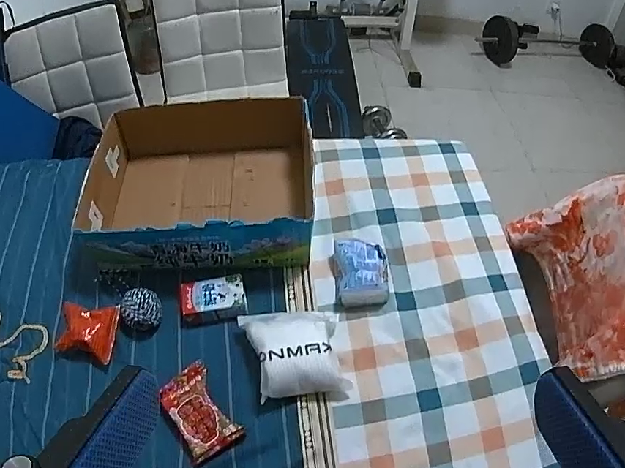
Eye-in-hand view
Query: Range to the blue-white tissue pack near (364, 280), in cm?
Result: About 61.7cm.
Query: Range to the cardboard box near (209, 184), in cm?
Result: About 74.0cm.
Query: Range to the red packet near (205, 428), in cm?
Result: About 49.9cm.
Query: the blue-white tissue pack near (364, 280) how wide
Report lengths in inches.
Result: About 2.8in.
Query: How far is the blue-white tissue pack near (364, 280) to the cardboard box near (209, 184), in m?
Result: About 0.321m.
